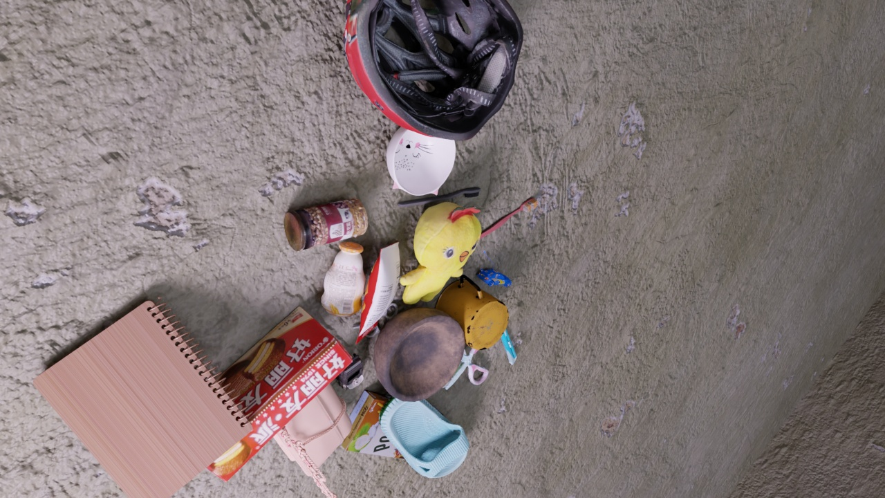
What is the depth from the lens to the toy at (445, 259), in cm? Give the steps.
Edges: (456, 203), (426, 302)
True size across the line of sight ≈ 16.8 cm
Size in pixels = √((456 − 426)² + (302 − 203)²) = 103 px
Focal length ≈ 630 px
Distance from the camera = focal length × true size ÷ size in pixels = 630 × 16.8 ÷ 103 = 102.8 cm
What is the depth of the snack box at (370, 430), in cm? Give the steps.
Edges: (371, 391), (371, 454)
True size across the line of sight ≈ 11.6 cm
Size in pixels = 454 − 391 = 63 px
Distance from the camera = focal length × true size ÷ size in pixels = 630 × 11.6 ÷ 63 = 116.0 cm
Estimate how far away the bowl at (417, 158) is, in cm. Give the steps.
Edges: (385, 158), (455, 158)
True size across the line of sight ≈ 10.5 cm
Size in pixels = 455 − 385 = 70 px
Distance from the camera = focal length × true size ÷ size in pixels = 630 × 10.5 ÷ 70 = 94.5 cm
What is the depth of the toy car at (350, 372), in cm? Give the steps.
Edges: (361, 359), (342, 388)
True size across the line of sight ≈ 5.6 cm
Size in pixels = √((361 − 342)² + (388 − 359)²) = 35 px
Distance from the camera = focal length × true size ÷ size in pixels = 630 × 5.6 ÷ 35 = 100.8 cm
